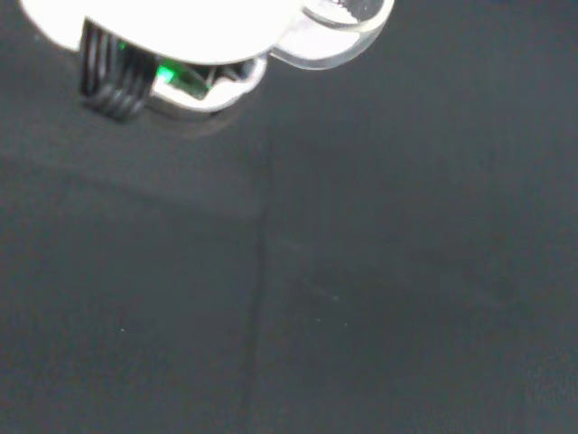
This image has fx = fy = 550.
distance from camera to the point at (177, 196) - 0.331m
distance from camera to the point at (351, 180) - 0.402m
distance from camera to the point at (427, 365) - 0.386m
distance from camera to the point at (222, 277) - 0.330m
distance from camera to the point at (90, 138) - 0.315m
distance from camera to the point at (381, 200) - 0.411m
